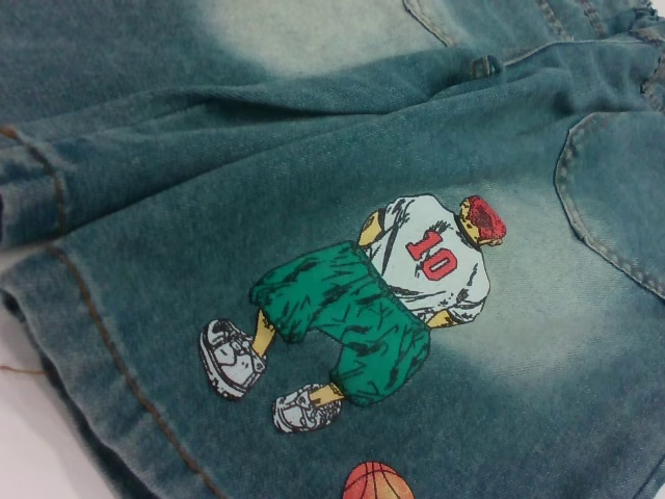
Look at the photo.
Out of pixel <285, 110> and pixel <550, 253>, the one further from the camera is pixel <550, 253>.
From the shorts located at <313, 156> to pixel <416, 412> it is 9.6 centimetres.
Seen from the camera, the shorts located at <313, 156> lies at a depth of 22.2 centimetres.
Seen from the camera, of pixel <490, 391> and pixel <241, 363> the further one is pixel <490, 391>.
